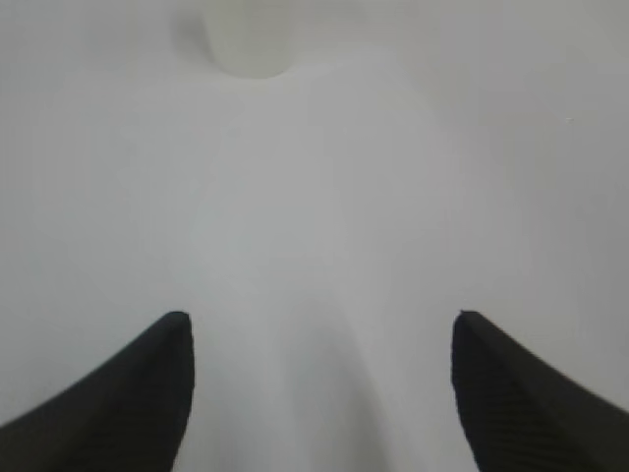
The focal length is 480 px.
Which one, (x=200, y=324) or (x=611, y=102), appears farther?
(x=611, y=102)

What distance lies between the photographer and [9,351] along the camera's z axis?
0.183 metres

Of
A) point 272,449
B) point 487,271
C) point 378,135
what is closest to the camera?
point 272,449

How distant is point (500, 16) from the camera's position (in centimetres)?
35.2

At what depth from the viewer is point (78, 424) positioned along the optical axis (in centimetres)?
7.2

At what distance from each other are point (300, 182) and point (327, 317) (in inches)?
2.99

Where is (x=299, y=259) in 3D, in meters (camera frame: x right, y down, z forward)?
(-0.007, 0.017, 0.212)

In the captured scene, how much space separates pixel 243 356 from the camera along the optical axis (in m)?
0.183

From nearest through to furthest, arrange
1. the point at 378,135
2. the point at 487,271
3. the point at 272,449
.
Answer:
the point at 272,449
the point at 487,271
the point at 378,135

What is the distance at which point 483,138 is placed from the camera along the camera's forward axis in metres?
0.266

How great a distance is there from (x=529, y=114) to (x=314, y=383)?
0.201 m

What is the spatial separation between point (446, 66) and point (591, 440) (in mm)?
278

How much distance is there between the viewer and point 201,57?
310 mm

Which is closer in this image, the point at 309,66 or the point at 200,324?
the point at 200,324

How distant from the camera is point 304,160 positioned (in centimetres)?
25.2

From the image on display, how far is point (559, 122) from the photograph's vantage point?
277mm

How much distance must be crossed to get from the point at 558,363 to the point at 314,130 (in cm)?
16.2

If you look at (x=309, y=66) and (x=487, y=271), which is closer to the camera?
(x=487, y=271)

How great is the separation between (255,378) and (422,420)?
0.061 meters

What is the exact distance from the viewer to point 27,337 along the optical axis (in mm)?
186

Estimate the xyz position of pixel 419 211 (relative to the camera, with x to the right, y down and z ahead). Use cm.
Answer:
(5.0, -0.4, 23.1)

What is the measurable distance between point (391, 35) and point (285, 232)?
0.184m

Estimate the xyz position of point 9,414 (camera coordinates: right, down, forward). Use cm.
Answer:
(-10.5, 6.7, 16.8)
